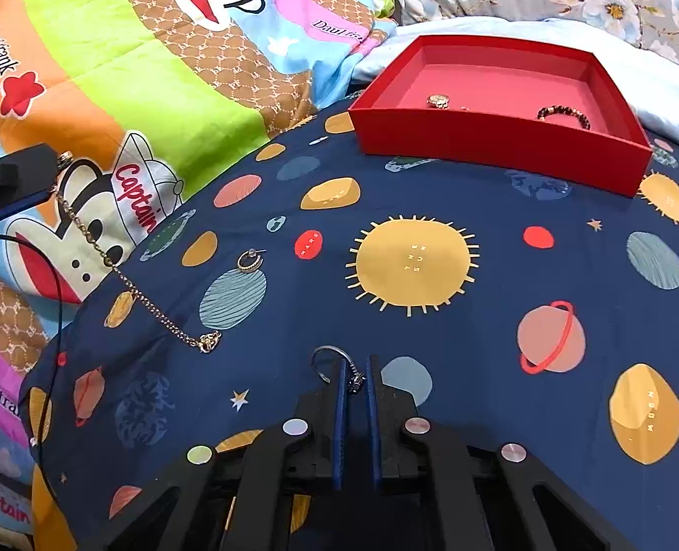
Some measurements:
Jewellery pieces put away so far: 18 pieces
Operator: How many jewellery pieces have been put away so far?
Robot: 18 pieces
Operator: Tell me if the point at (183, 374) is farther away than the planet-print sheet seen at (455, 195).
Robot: no
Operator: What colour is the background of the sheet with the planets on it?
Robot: Dark blue
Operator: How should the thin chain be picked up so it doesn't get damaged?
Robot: Gently, without yanking or tangling it
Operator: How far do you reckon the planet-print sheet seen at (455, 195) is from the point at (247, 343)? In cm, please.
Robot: approx 15.7 centimetres
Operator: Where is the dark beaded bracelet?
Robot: The beaded bracelet is in the open box at the back.
